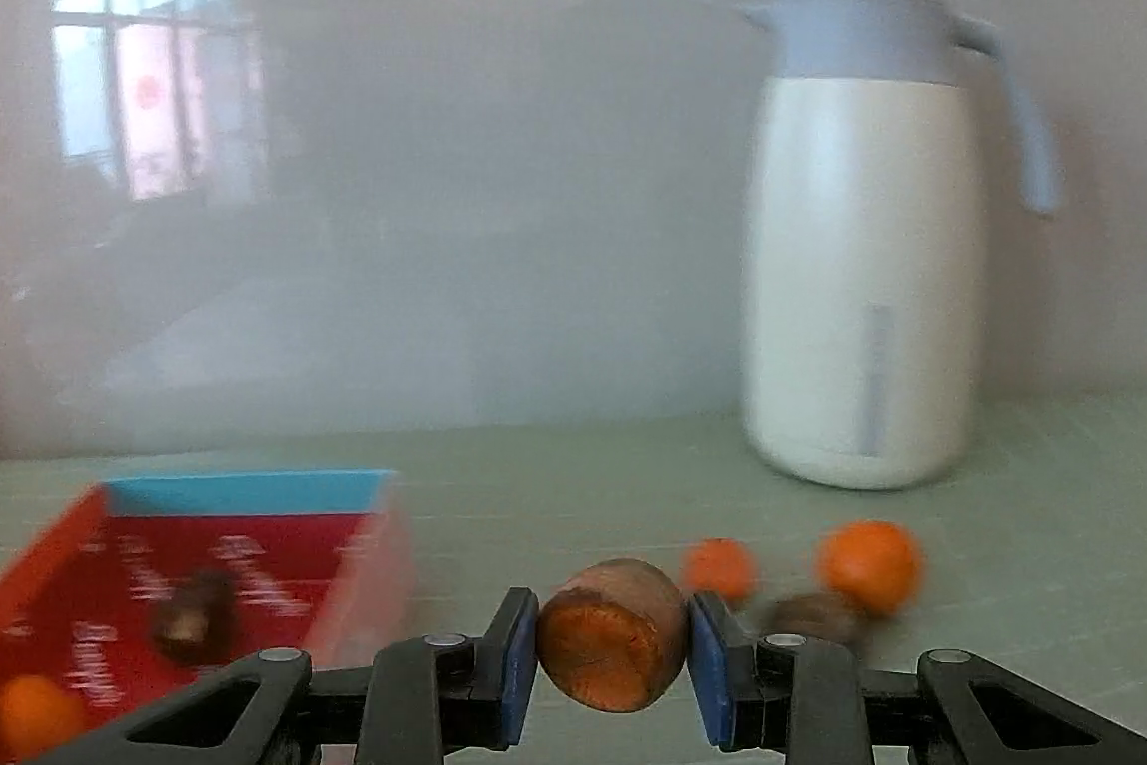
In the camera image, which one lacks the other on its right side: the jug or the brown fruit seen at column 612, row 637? the jug
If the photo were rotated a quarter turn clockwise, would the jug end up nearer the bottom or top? bottom
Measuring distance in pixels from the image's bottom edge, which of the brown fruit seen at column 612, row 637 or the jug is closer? the brown fruit
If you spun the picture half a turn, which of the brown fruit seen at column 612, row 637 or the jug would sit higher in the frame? the brown fruit
